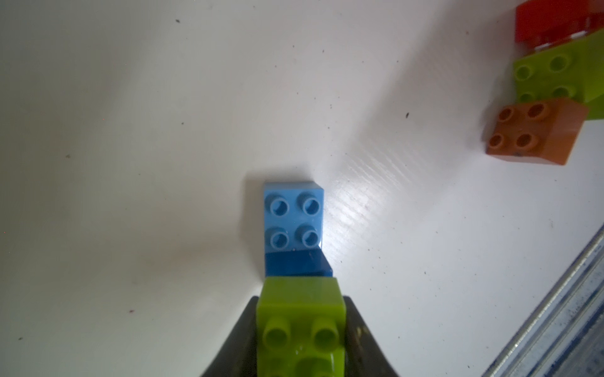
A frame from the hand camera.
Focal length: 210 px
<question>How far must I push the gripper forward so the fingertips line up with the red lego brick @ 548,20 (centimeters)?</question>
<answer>8.3 cm.</answer>
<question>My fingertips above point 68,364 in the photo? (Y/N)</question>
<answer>Y.</answer>
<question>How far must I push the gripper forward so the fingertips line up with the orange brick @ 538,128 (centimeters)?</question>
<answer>6.0 cm.</answer>
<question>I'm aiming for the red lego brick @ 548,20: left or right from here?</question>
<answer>From what I can see, right.</answer>
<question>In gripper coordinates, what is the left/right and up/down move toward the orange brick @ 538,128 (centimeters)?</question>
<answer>The in-plane displacement from the gripper axis to the orange brick @ 538,128 amounts to 13.6 cm to the right and 6.2 cm up.</answer>
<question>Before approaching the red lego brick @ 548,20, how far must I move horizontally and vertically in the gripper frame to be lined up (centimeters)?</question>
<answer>It's 13.9 cm to the right and 11.3 cm up in the gripper's frame.</answer>
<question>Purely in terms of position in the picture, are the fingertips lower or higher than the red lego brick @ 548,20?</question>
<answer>The fingertips are lower in the picture.</answer>
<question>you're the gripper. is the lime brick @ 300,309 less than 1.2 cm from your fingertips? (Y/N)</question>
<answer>N.</answer>
